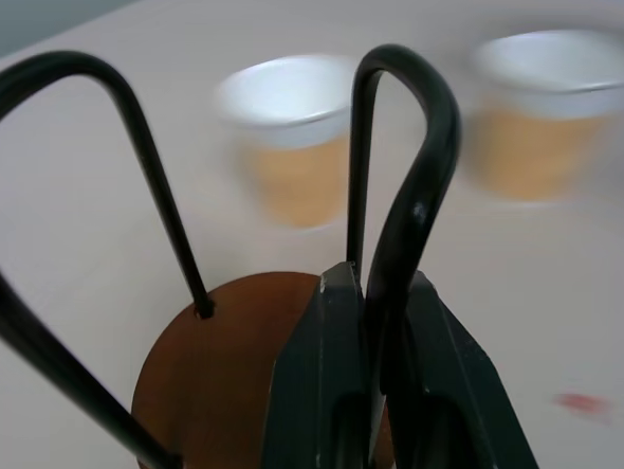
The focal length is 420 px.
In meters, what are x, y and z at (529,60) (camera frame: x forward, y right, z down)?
(0.244, 0.129, -0.103)

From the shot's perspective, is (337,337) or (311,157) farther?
(311,157)

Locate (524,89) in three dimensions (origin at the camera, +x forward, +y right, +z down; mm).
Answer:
(216, 111, -76)

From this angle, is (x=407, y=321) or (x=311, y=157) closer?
(x=407, y=321)

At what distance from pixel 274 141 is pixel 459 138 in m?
0.159

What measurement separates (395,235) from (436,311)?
0.059 feet

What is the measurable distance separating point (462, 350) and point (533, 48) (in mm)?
247

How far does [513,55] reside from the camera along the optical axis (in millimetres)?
246

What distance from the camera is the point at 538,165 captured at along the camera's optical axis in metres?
0.238

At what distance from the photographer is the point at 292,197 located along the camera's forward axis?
243 millimetres

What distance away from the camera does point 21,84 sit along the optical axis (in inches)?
2.77

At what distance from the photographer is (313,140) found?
0.215 meters

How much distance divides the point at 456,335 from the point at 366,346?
0.015m

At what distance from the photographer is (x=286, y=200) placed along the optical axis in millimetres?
246

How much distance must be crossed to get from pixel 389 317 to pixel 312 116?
0.536 feet

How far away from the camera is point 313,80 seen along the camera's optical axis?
0.784ft

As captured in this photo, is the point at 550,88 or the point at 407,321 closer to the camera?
the point at 407,321

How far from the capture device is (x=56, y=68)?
77 millimetres

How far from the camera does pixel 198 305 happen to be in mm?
142

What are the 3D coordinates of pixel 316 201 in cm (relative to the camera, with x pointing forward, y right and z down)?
(24.7, 0.3, -1.9)

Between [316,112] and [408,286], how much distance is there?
0.618 feet
